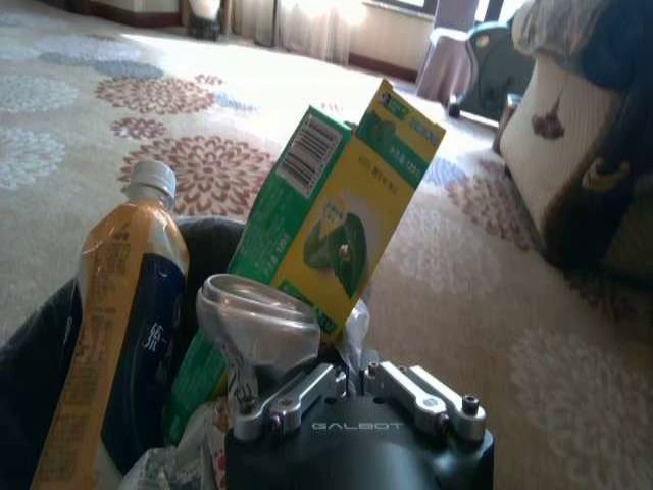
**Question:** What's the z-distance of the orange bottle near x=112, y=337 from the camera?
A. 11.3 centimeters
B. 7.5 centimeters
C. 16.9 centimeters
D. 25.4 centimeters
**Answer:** C. 16.9 centimeters

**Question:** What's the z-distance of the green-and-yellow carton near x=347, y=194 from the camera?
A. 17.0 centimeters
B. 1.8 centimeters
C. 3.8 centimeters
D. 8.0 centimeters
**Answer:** A. 17.0 centimeters

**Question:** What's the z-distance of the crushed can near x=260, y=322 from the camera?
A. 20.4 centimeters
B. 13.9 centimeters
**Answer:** B. 13.9 centimeters

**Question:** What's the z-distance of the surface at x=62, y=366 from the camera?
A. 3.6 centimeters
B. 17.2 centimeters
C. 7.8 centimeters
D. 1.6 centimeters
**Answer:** B. 17.2 centimeters

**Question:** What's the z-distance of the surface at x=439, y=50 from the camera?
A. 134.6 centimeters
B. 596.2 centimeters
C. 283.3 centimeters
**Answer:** C. 283.3 centimeters

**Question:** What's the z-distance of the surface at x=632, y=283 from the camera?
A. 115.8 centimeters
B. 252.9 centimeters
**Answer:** A. 115.8 centimeters

